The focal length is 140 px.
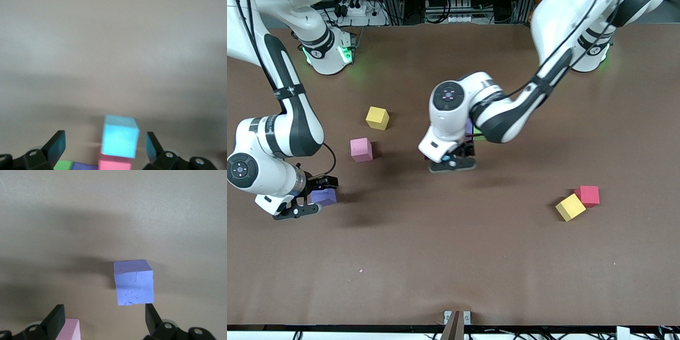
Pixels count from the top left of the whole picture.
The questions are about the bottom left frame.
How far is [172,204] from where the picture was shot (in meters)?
0.24

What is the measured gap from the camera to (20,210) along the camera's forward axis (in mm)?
250

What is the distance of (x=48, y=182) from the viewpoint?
0.23m

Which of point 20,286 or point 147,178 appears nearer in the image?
point 147,178

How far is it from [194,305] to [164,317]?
0.222 feet

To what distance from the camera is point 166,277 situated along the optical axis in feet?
0.90

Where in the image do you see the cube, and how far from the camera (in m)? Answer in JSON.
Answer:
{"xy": [134, 282], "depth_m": 0.220}

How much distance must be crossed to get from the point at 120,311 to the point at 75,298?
10.2cm

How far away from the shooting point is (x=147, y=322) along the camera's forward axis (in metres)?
0.14

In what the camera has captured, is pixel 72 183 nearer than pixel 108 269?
Yes

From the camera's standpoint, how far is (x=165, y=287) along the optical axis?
28.1 cm

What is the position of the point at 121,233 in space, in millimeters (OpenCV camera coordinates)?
(13, -41, 255)

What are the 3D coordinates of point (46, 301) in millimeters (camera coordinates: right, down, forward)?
(-150, 103, 303)

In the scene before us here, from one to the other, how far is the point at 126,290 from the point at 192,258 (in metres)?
0.14

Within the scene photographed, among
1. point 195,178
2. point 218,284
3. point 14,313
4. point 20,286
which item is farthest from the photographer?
point 14,313

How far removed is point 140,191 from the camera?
0.23m

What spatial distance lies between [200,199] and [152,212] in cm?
8.3

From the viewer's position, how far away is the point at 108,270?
0.907ft
